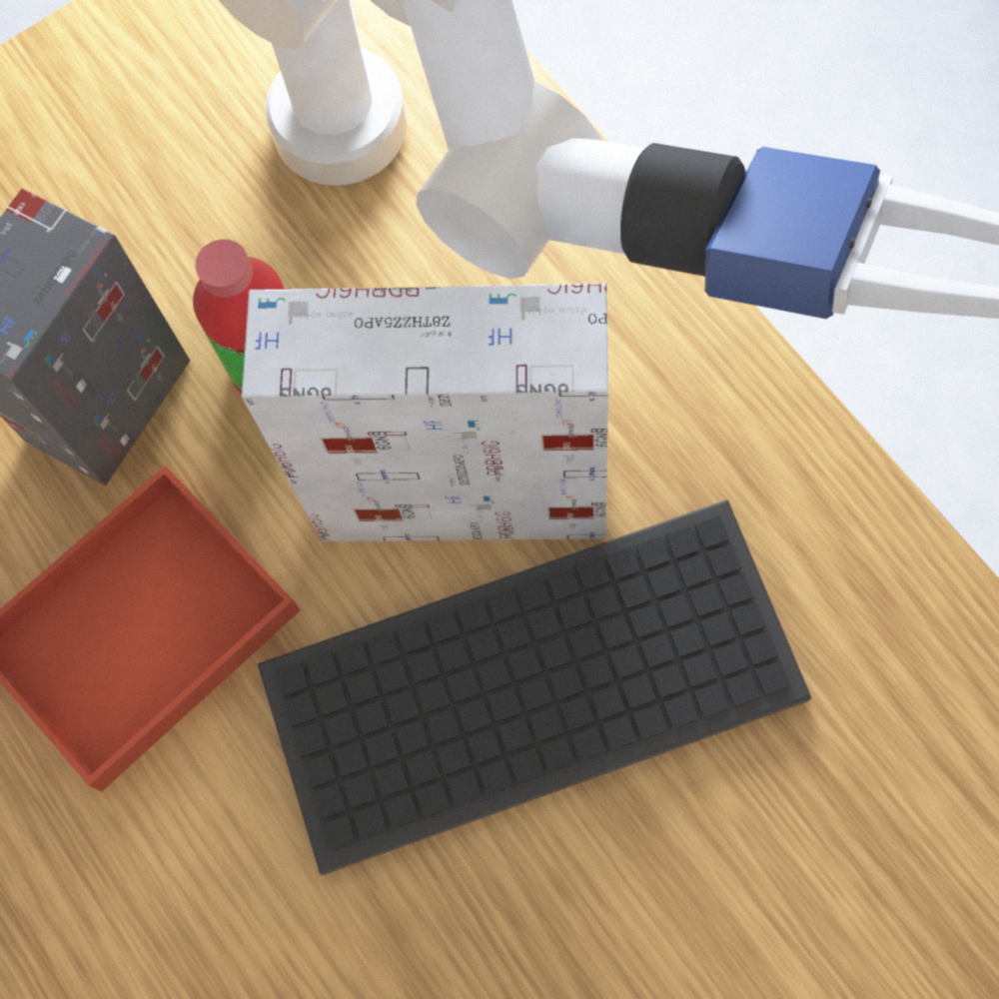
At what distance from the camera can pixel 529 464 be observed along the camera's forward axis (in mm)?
815

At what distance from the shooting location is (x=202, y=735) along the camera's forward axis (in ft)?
2.995

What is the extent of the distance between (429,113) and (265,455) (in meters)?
0.268

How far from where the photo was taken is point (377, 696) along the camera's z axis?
899 millimetres

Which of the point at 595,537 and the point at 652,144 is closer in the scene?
the point at 652,144

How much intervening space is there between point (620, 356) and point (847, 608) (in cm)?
21.4

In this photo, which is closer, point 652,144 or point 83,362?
point 652,144

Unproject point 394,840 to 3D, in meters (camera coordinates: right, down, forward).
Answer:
(-0.060, 0.195, 0.872)

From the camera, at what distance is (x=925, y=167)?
6.799 ft

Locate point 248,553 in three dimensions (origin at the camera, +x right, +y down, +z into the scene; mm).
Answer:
(-152, 33, 923)

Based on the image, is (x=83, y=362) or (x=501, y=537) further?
(x=501, y=537)

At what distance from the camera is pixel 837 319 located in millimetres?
2006

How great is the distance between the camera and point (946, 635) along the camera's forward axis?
90.6 cm

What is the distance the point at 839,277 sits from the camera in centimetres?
71.2

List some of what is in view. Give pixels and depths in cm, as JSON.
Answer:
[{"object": "tray", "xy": [135, 627], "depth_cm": 93.4}, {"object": "keyboard", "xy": [528, 685], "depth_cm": 89.4}]

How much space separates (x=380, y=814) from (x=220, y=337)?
0.955 ft

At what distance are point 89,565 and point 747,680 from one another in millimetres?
409

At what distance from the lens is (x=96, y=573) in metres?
0.947
